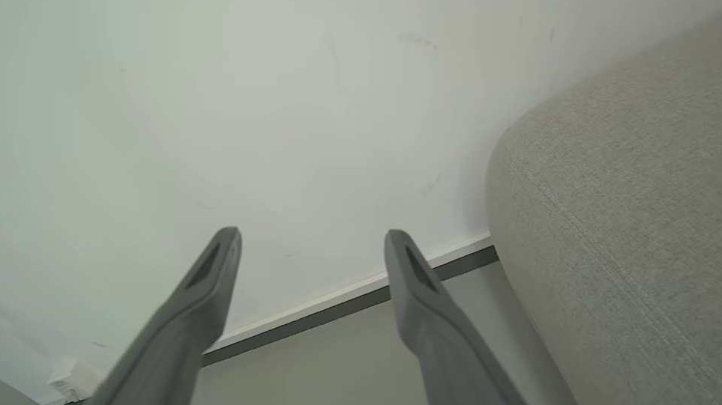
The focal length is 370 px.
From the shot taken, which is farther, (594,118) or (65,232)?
(65,232)

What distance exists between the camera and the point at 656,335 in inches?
9.01

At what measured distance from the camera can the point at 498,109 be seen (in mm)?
579

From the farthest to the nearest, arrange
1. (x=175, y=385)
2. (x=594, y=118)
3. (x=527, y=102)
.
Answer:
1. (x=527, y=102)
2. (x=594, y=118)
3. (x=175, y=385)

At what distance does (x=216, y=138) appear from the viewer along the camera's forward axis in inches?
22.11

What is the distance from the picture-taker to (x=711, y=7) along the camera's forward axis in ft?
1.718

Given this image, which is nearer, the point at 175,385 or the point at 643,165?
the point at 175,385

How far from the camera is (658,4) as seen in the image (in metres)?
0.518

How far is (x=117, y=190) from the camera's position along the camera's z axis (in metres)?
0.592

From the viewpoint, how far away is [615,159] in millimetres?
311

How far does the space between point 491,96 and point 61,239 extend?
80.0 centimetres

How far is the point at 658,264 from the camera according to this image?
0.245 meters

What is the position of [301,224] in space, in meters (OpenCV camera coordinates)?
(-0.109, 0.039, 0.660)

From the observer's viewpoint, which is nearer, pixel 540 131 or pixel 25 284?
pixel 540 131

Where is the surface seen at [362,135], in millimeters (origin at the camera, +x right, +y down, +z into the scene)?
(0, -105, 581)

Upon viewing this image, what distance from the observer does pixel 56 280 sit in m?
0.685

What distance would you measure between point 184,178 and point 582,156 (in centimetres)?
55.0

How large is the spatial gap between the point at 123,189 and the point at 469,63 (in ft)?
1.933

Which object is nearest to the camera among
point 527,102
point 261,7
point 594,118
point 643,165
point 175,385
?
point 175,385

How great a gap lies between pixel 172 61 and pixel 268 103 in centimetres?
14.6

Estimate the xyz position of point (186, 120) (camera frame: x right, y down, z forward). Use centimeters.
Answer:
(-26.9, -12.6, 54.1)

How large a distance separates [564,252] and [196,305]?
309 mm

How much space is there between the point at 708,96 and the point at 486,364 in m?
0.349
